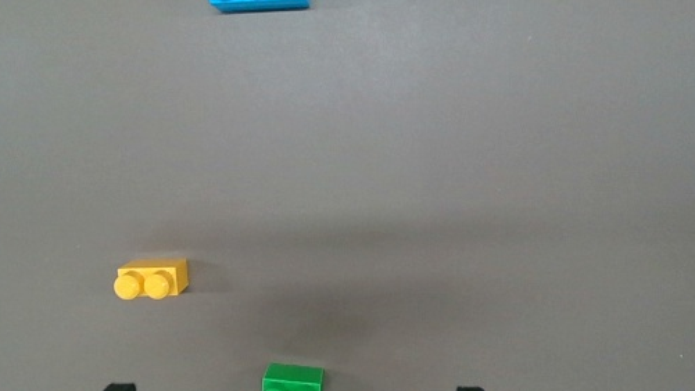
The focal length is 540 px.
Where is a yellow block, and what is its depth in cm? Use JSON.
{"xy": [160, 277], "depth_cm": 54.8}
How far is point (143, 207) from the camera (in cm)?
58.7
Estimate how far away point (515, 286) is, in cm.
58.3
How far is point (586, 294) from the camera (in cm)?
58.1
